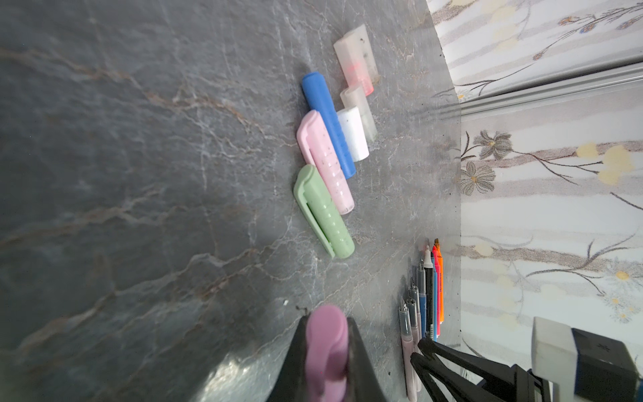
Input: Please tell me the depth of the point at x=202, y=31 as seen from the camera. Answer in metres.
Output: Its depth is about 0.078 m.
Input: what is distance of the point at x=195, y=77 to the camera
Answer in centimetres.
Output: The point at x=195, y=77 sits about 7.6 cm away.
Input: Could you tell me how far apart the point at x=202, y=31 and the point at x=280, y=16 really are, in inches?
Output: About 1.8 in apart.
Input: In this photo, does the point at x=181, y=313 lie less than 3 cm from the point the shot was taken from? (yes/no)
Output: no
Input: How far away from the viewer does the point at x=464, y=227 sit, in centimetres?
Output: About 70.6 cm.
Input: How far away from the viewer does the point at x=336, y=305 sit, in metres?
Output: I'd say 0.142 m.
